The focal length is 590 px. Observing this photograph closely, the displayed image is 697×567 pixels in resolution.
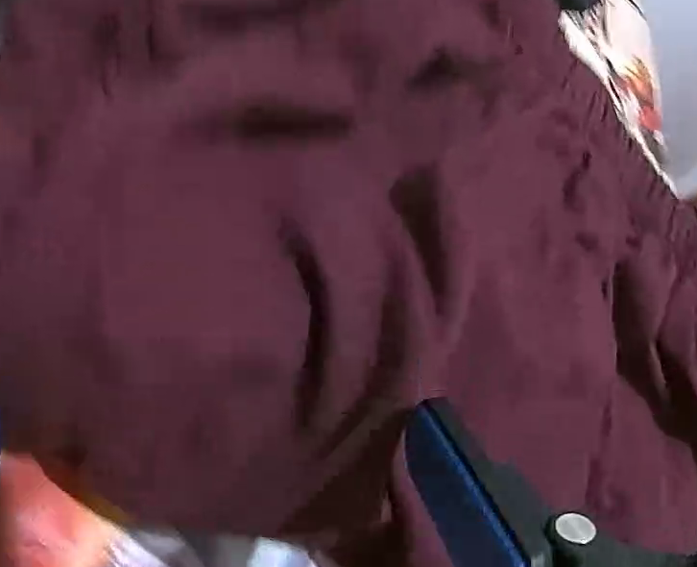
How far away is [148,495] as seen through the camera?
4.70 inches

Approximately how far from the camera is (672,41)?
5.191 ft

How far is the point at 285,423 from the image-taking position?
0.410 feet

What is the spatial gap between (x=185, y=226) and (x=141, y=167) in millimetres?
18

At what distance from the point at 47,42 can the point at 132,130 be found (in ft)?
0.126

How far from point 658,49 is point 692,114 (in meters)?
0.373

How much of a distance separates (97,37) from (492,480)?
0.140 meters

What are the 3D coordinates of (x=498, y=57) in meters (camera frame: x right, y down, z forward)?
(0.052, -0.071, 0.176)

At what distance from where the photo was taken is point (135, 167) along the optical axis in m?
0.126

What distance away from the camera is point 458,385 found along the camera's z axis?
146 mm

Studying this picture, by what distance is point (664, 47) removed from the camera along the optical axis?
1.610m

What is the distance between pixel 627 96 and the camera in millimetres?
613

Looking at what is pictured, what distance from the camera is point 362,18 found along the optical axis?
0.501 ft

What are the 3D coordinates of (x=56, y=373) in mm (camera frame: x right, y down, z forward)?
(-59, 19, 109)

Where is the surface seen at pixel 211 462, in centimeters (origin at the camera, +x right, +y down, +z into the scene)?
(-2.8, 3.9, 12.1)

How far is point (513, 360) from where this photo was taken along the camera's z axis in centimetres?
15.3

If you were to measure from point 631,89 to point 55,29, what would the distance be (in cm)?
67.5
